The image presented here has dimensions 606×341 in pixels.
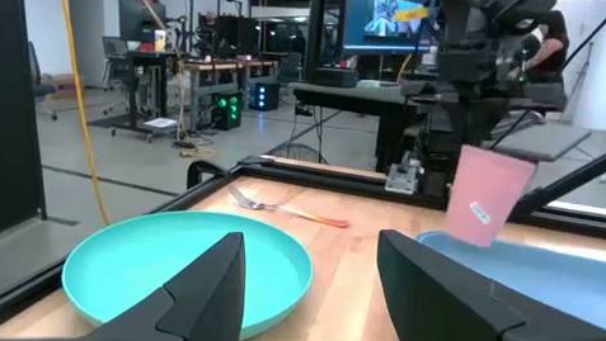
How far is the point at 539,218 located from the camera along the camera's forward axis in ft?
2.299

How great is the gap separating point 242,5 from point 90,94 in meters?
2.404

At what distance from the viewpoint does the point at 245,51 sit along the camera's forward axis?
5243 mm

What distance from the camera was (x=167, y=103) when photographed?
201.36 inches

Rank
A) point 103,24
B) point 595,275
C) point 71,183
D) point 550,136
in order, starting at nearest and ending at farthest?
point 595,275 < point 550,136 < point 71,183 < point 103,24

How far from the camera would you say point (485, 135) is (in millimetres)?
524

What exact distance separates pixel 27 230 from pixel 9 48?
41.74 inches

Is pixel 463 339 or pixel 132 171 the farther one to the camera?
pixel 132 171

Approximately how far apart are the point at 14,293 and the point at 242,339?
0.727 feet

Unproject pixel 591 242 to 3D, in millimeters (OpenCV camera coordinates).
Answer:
(432, 109, 650)

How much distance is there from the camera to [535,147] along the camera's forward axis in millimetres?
1025

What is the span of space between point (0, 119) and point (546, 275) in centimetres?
258.7

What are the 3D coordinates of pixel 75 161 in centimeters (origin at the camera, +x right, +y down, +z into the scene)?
(-209.7, -8.2, 361.9)

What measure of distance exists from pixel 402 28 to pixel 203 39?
3.942 m

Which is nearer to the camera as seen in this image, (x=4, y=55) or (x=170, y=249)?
(x=170, y=249)

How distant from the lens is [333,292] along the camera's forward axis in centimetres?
45.0

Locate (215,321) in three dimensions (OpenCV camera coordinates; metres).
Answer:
(-0.015, 0.026, 0.071)

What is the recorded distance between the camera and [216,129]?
5103 mm

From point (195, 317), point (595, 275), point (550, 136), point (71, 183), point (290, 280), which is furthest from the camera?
point (71, 183)

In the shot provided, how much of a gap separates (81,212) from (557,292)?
2.804 metres

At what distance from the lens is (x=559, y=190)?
0.693 m

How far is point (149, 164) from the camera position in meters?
3.715

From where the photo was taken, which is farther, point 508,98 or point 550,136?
point 550,136
